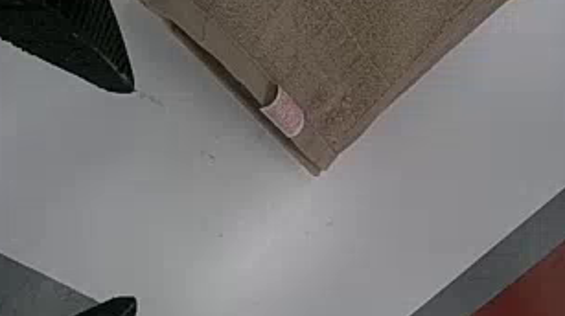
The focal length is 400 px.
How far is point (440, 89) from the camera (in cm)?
28.3
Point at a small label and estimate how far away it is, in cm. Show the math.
Location: (286, 112)
Edge pixels: (274, 124), (295, 104)
Size in the image = √((295 − 274)² + (124 − 104)²) = 29 px
True size ≈ 1.7 cm
Distance = focal length × true size / size in the image = 400 × 1.7 / 29 = 23.4 cm
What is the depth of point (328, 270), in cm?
33.6
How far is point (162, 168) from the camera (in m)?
0.252
